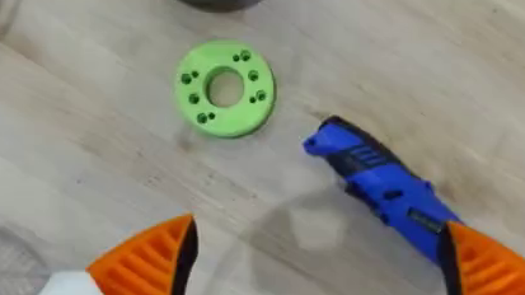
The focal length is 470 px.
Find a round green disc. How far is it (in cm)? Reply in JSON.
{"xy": [224, 56], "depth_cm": 41.8}
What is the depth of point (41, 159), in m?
0.44
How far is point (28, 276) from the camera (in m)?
0.44
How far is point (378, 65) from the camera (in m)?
0.44
